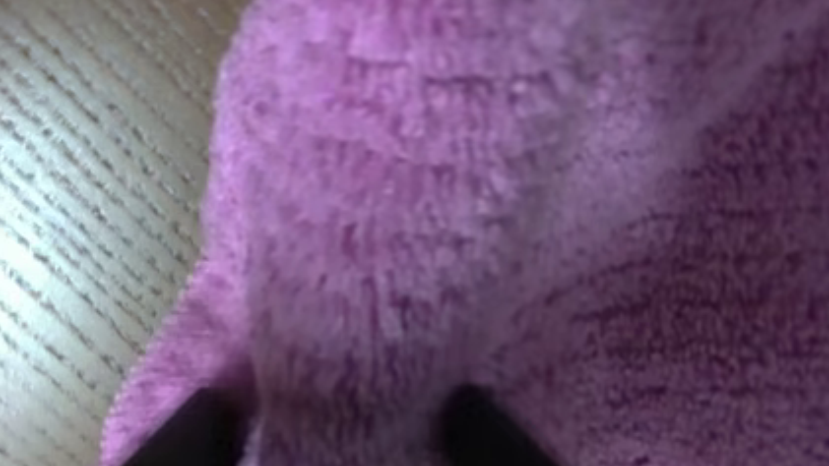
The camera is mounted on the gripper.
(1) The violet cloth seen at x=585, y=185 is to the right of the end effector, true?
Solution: Yes.
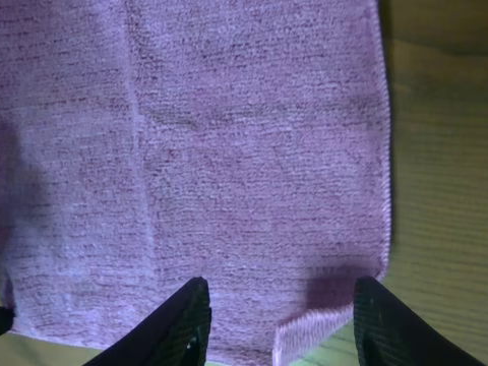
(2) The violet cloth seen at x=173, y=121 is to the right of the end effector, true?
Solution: No.
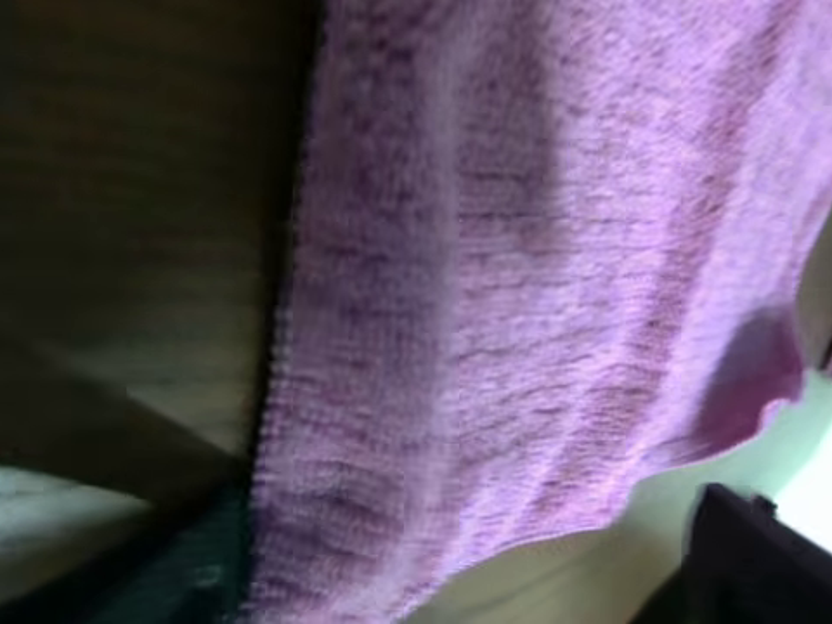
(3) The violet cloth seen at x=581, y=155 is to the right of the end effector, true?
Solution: Yes.
